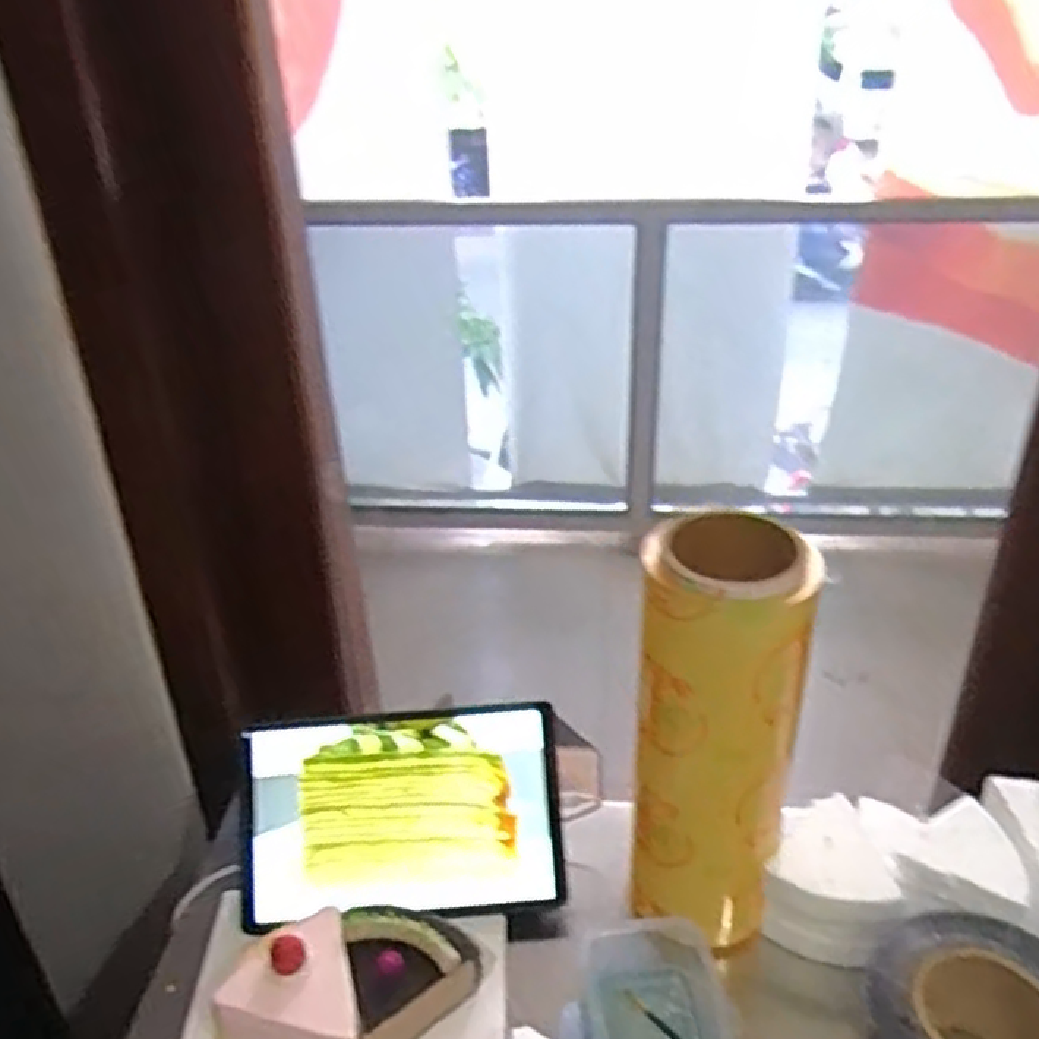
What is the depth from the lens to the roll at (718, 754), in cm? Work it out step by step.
Edge pixels: (735, 512), (721, 950)
Physical span parallel to the image plane ~ 29.8 cm
Apparent span = sqrt((735 - 721)**2 + (950 - 512)**2) = 438 px
Focal length ~ 970 px
Depth = focal length * physical span / apparent span = 970 * 29.8 / 438 = 66.0 cm
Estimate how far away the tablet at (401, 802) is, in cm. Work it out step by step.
Edge pixels: (241, 829), (561, 805)
Physical span parallel to the image plane ~ 24.4 cm
Apparent span = sqrt((561 - 241)**2 + (829 - 805)**2) = 321 px
Depth = focal length * physical span / apparent span = 970 * 24.4 / 321 = 73.7 cm
